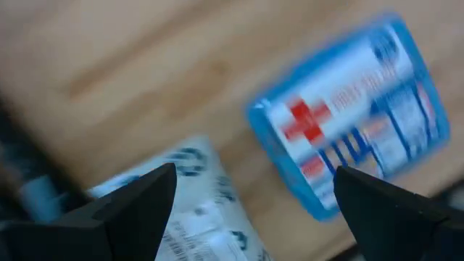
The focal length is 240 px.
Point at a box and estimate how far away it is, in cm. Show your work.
Location: (348, 124)
Edge pixels: (276, 165), (427, 69)
Apparent span = √((427 − 276)² + (165 − 69)²) = 179 px
True span ≈ 16.1 cm
Depth = focal length × true span / apparent span = 240 × 16.1 / 179 = 21.6 cm
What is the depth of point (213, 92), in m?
0.235
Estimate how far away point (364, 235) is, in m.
0.085
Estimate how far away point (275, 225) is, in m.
0.269
